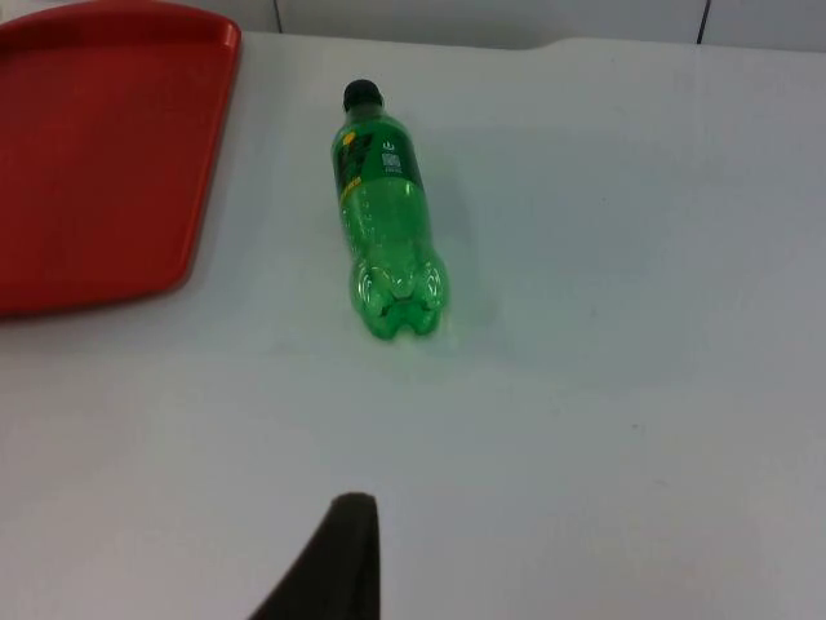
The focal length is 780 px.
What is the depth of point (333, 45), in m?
0.735
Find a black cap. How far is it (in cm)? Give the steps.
Position in the image: (363, 94)
Edges: (343, 96), (379, 91)
Size in the image = √((379 − 343)² + (96 − 91)²) = 36 px
True size ≈ 2.8 cm
Depth = focal length × true size / size in the image = 780 × 2.8 / 36 = 60.7 cm
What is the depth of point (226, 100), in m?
0.672
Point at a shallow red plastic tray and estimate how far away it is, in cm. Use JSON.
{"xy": [103, 142], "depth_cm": 64.6}
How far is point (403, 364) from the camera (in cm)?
49.3
